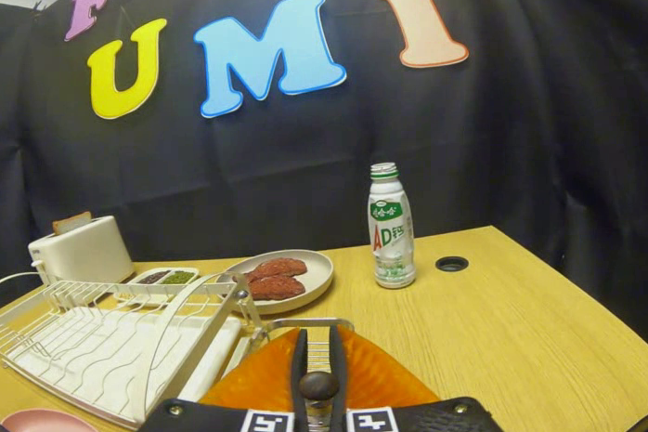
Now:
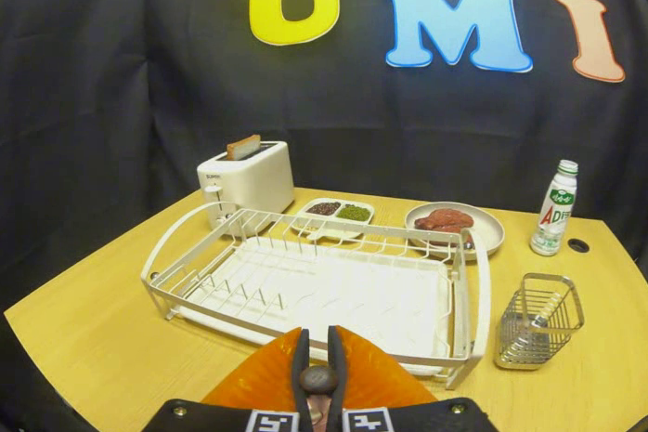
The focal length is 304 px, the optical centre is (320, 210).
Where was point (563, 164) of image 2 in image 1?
[375, 169]
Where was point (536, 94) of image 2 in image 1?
[360, 104]
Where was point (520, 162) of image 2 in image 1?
[361, 187]
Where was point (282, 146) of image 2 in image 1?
[108, 219]
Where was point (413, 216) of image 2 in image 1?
[234, 271]
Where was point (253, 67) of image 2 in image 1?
[95, 144]
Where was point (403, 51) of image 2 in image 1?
[215, 99]
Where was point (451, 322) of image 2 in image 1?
hidden
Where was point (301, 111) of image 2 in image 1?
[135, 182]
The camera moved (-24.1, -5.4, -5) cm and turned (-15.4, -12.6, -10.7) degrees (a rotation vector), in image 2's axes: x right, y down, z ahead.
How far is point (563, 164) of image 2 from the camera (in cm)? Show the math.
Match in image 1: (375, 169)
Lens distortion: too large to triangulate
Depth by eye ~ 40.2 cm
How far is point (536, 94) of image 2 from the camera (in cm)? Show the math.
Match in image 1: (360, 104)
Lens distortion: too large to triangulate
Depth by eye ~ 53.1 cm
